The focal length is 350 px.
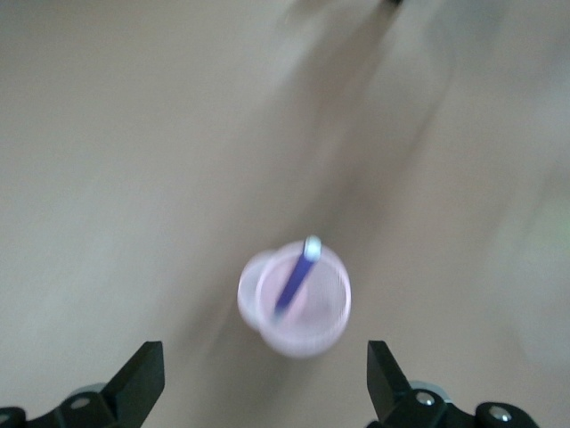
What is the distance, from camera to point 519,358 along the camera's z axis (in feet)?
1.601

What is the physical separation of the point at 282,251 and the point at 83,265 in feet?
0.672

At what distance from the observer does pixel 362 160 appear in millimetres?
448

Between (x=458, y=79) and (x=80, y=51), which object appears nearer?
(x=80, y=51)

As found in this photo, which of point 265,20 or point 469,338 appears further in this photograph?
point 469,338

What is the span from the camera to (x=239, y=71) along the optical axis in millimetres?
411

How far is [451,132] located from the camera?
0.502 m

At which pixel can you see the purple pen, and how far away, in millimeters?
[295, 280], 324 millimeters

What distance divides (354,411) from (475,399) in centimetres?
17.9

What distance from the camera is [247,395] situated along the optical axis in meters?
0.367

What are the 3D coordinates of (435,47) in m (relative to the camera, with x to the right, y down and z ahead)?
(0.221, -0.256, 0.514)

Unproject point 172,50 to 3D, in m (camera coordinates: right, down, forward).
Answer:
(-0.131, -0.190, 0.389)

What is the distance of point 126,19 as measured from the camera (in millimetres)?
378

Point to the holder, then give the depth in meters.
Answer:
[324, 312], 0.394 meters

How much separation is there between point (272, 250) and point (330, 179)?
0.377 ft

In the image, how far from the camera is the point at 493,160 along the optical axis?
1.709 feet

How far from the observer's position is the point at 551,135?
572 mm

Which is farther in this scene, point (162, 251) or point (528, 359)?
point (528, 359)

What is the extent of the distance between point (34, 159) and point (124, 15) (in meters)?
0.184
